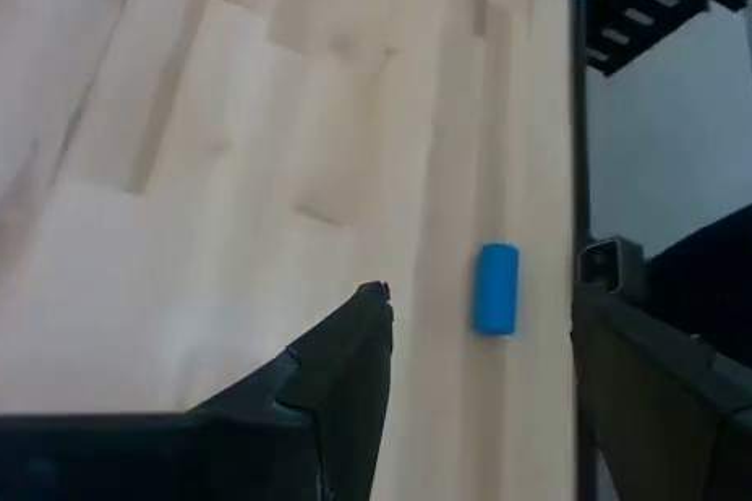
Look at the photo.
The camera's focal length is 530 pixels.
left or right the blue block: right
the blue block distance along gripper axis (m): 0.246
